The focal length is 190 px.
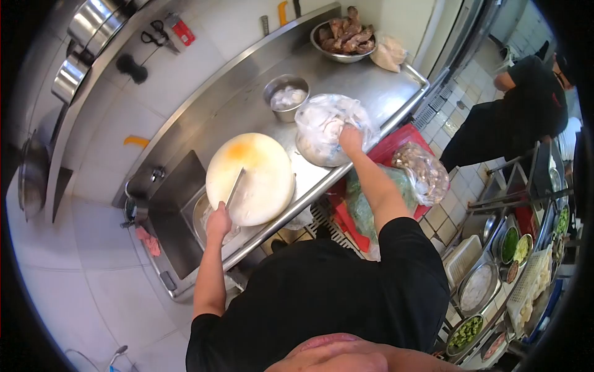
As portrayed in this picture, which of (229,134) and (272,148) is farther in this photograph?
(229,134)

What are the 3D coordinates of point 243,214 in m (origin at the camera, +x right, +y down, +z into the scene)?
(-0.204, 0.146, 0.691)

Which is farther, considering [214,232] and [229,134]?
[229,134]

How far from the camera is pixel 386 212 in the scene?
15.10 inches

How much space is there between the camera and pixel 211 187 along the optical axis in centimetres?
71.1

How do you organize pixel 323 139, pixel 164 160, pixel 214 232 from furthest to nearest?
1. pixel 164 160
2. pixel 323 139
3. pixel 214 232

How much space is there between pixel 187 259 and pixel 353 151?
4.368ft

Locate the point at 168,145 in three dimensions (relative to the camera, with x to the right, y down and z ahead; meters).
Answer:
(-0.677, -0.162, 0.829)

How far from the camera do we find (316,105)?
0.69 meters

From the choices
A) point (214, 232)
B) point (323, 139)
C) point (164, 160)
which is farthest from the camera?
point (164, 160)

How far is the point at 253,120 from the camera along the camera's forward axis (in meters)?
0.99

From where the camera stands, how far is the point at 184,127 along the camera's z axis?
32.64 inches

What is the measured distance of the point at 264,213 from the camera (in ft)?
2.26

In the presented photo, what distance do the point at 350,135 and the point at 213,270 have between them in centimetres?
62.0

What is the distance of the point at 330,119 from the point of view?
73.9 cm

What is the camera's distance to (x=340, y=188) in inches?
36.48

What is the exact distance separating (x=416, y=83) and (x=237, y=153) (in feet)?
3.06

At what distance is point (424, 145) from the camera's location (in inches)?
37.06

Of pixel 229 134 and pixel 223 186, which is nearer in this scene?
pixel 223 186

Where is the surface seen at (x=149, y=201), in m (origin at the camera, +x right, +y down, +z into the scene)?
(-0.895, 0.151, 0.886)

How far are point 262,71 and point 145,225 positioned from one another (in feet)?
3.56

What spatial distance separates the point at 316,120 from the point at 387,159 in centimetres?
53.1

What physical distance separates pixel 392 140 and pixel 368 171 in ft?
1.76
